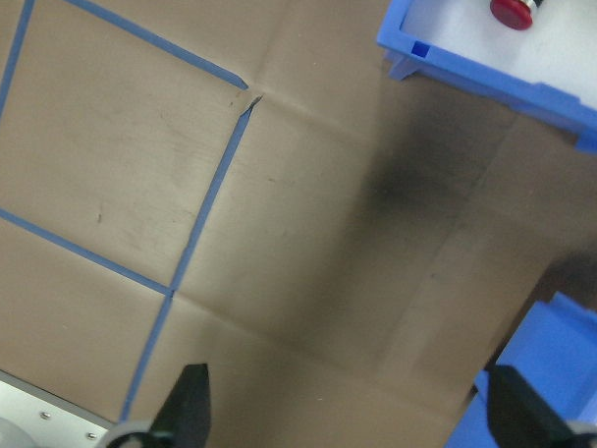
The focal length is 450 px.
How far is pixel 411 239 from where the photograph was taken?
0.463 meters

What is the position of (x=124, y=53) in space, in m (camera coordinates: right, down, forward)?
(-0.173, -0.169, 0.454)

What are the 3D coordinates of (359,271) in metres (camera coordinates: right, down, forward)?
(0.065, 0.050, 0.476)

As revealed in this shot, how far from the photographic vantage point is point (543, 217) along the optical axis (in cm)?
44.4

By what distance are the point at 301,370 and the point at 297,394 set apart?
3.1 centimetres

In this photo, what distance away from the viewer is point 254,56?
441mm

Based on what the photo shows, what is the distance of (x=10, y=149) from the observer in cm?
48.8

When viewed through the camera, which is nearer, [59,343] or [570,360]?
[570,360]

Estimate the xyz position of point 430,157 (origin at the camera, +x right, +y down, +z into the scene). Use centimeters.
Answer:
(12.9, -6.5, 44.4)

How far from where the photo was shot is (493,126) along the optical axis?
43.1 centimetres

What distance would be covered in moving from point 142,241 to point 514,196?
38.6cm

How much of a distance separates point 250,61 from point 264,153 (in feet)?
0.293

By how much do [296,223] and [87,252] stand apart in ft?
0.770

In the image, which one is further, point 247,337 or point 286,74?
point 247,337

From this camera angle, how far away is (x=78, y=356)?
0.535 m

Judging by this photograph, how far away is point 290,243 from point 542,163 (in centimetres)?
25.9

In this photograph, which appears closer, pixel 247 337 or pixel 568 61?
pixel 568 61

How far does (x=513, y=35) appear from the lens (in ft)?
1.331

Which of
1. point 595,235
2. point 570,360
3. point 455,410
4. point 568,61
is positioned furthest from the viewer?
point 455,410

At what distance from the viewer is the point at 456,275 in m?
0.466

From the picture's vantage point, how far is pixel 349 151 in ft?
1.480

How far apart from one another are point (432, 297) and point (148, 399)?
1.147 feet

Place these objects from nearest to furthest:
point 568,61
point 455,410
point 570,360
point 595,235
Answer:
point 570,360 < point 568,61 < point 595,235 < point 455,410
